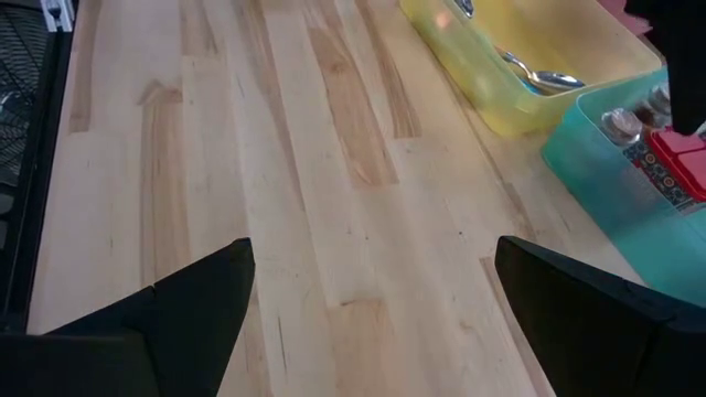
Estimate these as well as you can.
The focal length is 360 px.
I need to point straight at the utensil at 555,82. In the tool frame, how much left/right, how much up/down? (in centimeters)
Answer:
right: 21.7 centimeters, then up: 3.5 centimeters
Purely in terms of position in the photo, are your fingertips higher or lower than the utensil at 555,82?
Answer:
lower
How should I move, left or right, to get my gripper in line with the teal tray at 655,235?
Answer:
right
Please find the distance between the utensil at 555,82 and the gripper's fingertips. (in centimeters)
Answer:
approximately 38.9 centimeters
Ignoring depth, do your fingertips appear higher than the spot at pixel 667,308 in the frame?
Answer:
yes
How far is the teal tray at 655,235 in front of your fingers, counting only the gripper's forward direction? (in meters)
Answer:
approximately 0.175 meters
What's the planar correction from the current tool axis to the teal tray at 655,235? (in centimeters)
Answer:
right: 24.7 centimeters, then down: 8.1 centimeters
